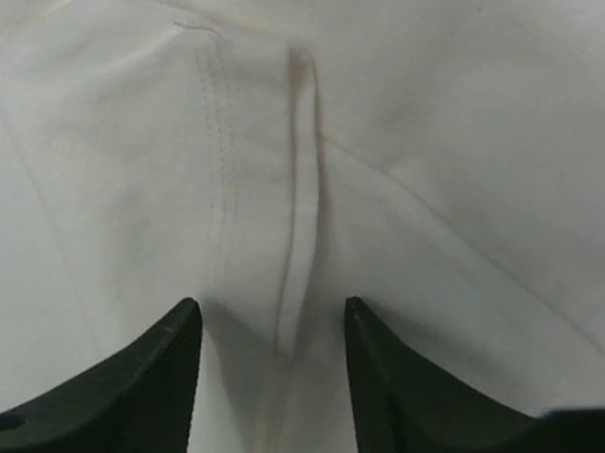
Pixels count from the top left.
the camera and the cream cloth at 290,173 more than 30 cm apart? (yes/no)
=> no
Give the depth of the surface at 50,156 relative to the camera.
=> 14.8 cm
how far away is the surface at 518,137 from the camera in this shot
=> 13.4 cm
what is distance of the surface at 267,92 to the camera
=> 13.2 cm
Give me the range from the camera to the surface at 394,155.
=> 13.8 cm
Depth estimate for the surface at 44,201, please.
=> 15.7 cm
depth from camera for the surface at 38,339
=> 17.5 cm
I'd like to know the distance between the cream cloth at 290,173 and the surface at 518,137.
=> 5.2 cm
